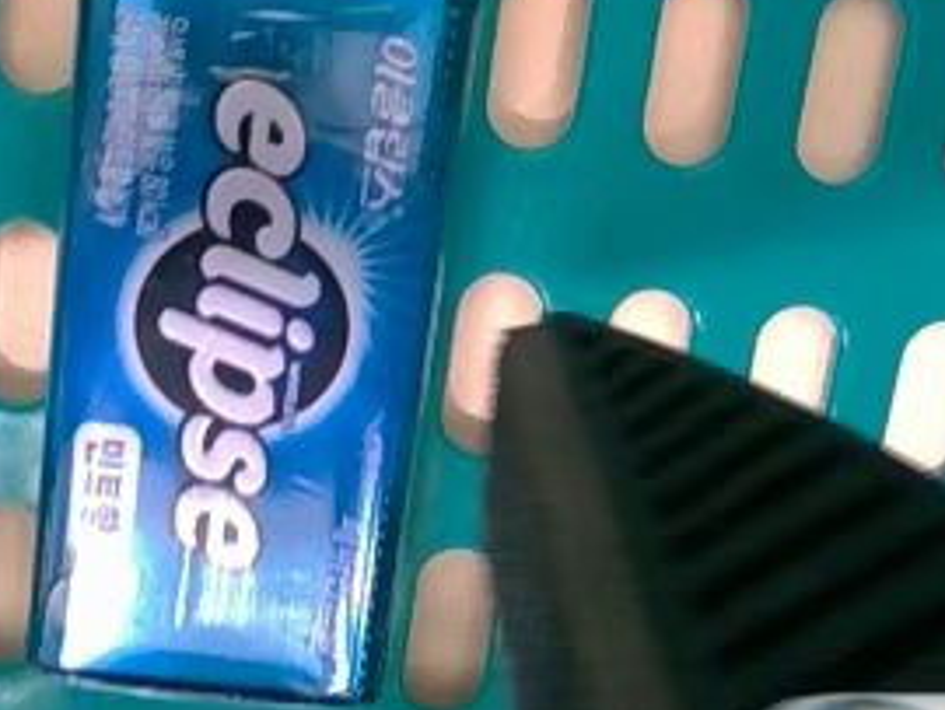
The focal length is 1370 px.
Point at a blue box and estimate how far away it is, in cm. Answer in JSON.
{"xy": [264, 113], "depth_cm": 13.6}
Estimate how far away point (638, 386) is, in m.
0.11
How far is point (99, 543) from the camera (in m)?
0.14
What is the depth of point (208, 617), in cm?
14.7
